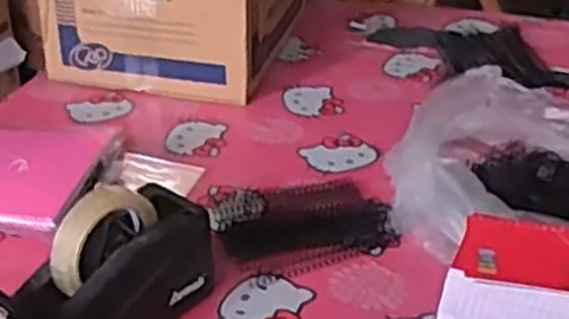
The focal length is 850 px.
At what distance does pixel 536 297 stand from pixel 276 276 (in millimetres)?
249

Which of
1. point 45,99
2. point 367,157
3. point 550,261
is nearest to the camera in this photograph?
point 550,261

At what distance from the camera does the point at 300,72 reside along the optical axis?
118.1 centimetres

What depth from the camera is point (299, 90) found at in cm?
112.4

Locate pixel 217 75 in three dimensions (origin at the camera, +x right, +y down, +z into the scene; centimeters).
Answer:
(-8.9, -11.0, 111.3)

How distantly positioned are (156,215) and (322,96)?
43.8 centimetres

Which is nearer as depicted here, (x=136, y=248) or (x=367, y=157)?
(x=136, y=248)

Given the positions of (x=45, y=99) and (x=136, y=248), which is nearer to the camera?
(x=136, y=248)

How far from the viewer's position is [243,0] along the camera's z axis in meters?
1.032

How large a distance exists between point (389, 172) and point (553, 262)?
278mm

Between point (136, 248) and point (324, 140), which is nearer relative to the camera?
point (136, 248)

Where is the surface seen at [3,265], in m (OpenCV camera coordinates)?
(-0.278, 0.105, 0.821)

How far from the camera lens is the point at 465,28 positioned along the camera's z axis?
1284 millimetres

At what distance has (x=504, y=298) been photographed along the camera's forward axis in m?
0.643

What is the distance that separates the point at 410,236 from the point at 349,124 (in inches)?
9.83

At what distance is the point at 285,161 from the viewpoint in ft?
3.218

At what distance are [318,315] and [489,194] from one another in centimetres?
18.8

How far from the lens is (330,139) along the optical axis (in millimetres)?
1023

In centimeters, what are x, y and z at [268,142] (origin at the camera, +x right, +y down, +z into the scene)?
(-2.0, -2.1, 101.5)

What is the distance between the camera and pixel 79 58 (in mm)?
1136

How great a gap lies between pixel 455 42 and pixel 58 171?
594 millimetres

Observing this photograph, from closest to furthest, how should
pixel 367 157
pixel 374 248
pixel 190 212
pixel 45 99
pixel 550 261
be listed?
1. pixel 550 261
2. pixel 190 212
3. pixel 374 248
4. pixel 367 157
5. pixel 45 99

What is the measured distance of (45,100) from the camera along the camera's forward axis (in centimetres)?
112.8
